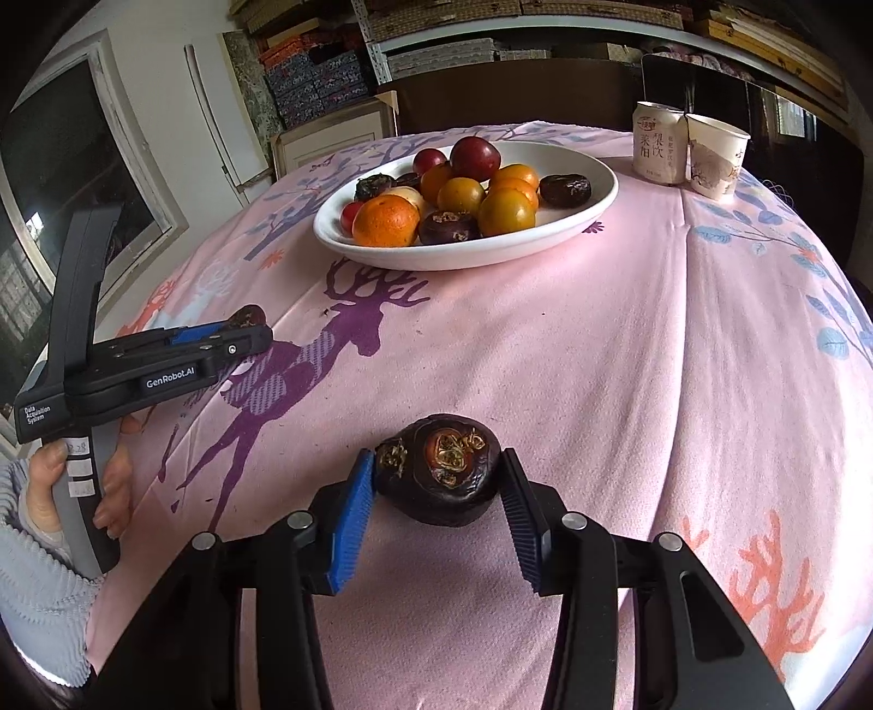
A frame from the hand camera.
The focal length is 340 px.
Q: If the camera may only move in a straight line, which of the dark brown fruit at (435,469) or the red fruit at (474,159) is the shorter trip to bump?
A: the dark brown fruit
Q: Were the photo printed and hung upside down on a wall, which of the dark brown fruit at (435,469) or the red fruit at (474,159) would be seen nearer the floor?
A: the red fruit
